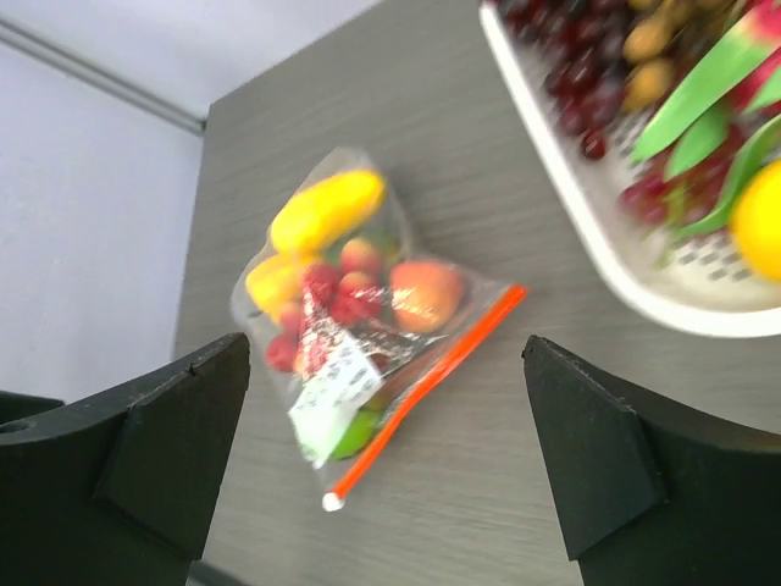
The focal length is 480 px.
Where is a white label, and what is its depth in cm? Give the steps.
Pixel: (348, 379)
Edge pixels: (306, 381), (354, 417)
Span in the image = sqrt((354 - 306)^2 + (417 - 381)^2) = 60 px
Real span: about 5.0 cm
Depth = focal length * real span / span in the image = 480 * 5.0 / 60 = 40.0 cm
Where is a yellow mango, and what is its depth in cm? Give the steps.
Pixel: (337, 204)
Edge pixels: (273, 246), (378, 175)
Span in the image = sqrt((378 - 273)^2 + (246 - 175)^2) = 127 px
Real span: about 12.3 cm
Depth = focal length * real span / span in the image = 480 * 12.3 / 127 = 46.5 cm
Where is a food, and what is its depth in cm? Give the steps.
Pixel: (427, 287)
Edge pixels: (393, 296), (461, 296)
Span in the image = 461 - 393 = 68 px
Real span: about 5.6 cm
Depth = focal length * real span / span in the image = 480 * 5.6 / 68 = 39.5 cm
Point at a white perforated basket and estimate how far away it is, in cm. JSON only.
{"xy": [705, 293], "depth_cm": 30.6}
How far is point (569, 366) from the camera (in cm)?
11.6
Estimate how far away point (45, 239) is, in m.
0.691
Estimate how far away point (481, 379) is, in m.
0.404
